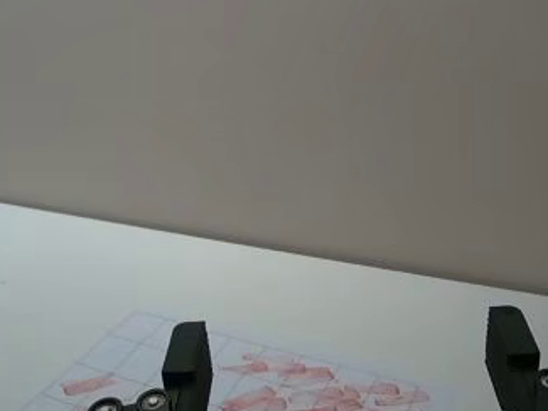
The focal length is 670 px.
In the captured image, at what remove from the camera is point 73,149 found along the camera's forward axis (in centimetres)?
76.0

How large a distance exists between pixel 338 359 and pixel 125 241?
0.959 ft

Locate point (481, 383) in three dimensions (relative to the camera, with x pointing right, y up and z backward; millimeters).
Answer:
(162, -139, -515)

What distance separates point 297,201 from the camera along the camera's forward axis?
2.237ft

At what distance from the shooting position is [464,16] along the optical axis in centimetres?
54.3

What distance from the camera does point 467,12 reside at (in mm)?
541

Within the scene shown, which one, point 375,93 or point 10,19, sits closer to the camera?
point 375,93

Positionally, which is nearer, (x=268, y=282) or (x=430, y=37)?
(x=430, y=37)

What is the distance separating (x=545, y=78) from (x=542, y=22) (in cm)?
4.7

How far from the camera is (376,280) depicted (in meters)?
0.647

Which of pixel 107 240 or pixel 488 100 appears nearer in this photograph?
pixel 488 100

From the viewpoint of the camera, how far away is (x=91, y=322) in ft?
1.975

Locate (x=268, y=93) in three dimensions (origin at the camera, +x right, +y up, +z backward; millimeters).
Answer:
(-4, 109, -642)

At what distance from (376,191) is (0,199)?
1.534 ft

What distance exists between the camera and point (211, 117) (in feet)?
2.223

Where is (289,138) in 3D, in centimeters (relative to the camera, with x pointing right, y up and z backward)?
(1.6, 6.6, -65.5)

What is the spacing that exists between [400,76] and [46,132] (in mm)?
410

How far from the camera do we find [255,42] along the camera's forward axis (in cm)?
62.5

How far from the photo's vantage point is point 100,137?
0.740m

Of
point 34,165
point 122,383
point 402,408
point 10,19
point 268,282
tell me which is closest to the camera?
point 402,408

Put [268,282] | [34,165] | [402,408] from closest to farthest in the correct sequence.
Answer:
[402,408] → [268,282] → [34,165]

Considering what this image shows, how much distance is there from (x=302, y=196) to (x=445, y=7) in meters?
0.236

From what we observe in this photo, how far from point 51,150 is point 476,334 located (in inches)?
19.83
